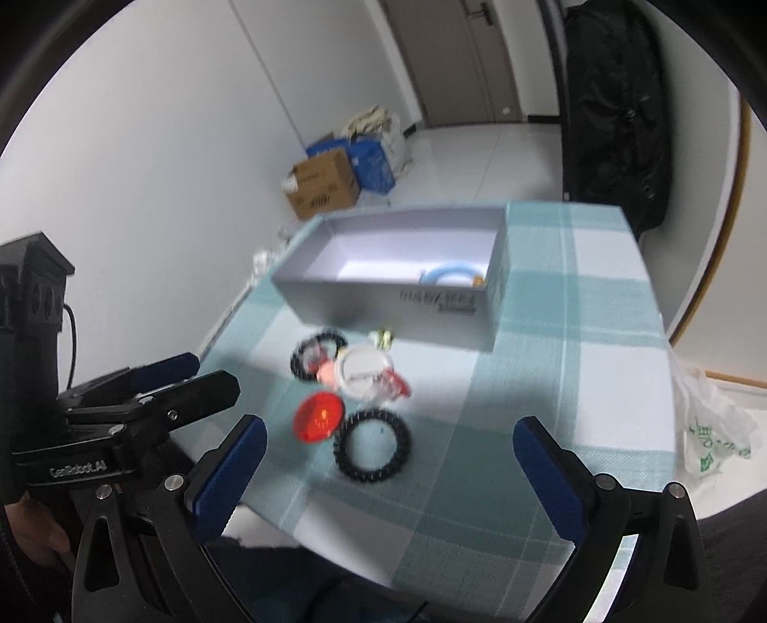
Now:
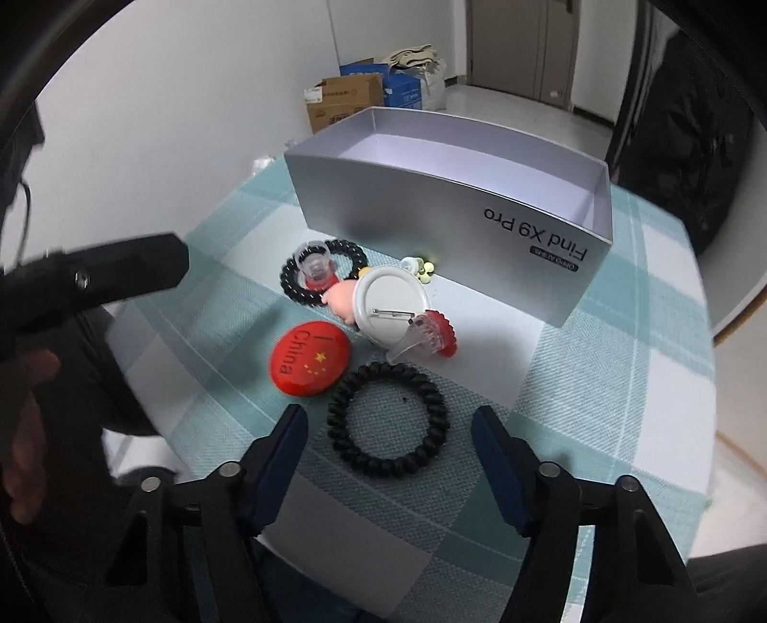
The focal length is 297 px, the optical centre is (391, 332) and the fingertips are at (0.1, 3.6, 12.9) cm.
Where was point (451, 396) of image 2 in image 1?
[411, 422]
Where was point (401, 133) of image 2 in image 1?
[353, 233]
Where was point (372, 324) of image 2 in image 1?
[350, 386]
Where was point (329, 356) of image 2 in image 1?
[329, 413]
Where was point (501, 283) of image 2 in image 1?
[437, 333]
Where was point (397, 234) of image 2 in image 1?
[362, 316]
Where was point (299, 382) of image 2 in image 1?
[313, 434]
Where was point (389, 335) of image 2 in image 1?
[362, 391]
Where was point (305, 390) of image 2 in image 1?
[317, 438]
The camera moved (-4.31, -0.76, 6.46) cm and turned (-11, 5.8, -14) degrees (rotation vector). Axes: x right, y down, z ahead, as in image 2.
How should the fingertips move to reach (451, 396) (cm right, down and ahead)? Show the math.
In image 1: (411, 422)
Lens distortion: small
Corrected for the turn = (411, 422) rotated by (11, -5.8, 14) degrees = (366, 362)
Disparity in x = 366 - 451 = -85 px
Pixels from centre = 366 - 391 = -25 px
Depth = (focal length * move right - pixels from centre * move ahead) / disparity = (297 * (-4.31) - (-25) * 6.46) / (-85) = (-1280.07 - (-161.5)) / (-85) = -1118.57 / (-85) = 13.2 cm
Right of the camera = (x - centre x) * depth / focal length = (451 - 391) * 13.2 / 297 = 2.7 cm
Down from the camera = (y - centre y) * depth / focal length = (396 - 332) * 13.2 / 297 = 2.8 cm
From the fingertips = (right, down, depth) - fingertips = (2.7, 2.8, 13.2) - (0.1, 3.6, 12.9) = (2.6, -0.8, 0.3) cm
Is that point where the fingertips would close? maybe
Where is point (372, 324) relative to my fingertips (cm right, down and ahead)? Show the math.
In image 1: (350, 386)
Lens distortion: small
Corrected for the turn = (350, 386) rotated by (11, -5.8, 14) degrees = (315, 314)
Disparity in x = 315 - 372 = -57 px
Pixels from centre = 315 - 391 = -76 px
Depth = (focal length * move right - pixels from centre * move ahead) / disparity = (297 * (-4.31) - (-76) * 6.46) / (-57) = (-1280.07 - (-490.96)) / (-57) = -789.11 / (-57) = 13.8 cm
Right of the camera = (x - centre x) * depth / focal length = (372 - 391) * 13.8 / 297 = -0.9 cm
Down from the camera = (y - centre y) * depth / focal length = (324 - 332) * 13.8 / 297 = -0.4 cm
From the fingertips = (right, down, depth) - fingertips = (-0.9, -0.4, 13.8) - (0.1, 3.6, 12.9) = (-1.0, -4.0, 0.9) cm
Is that point where the fingertips would close? no
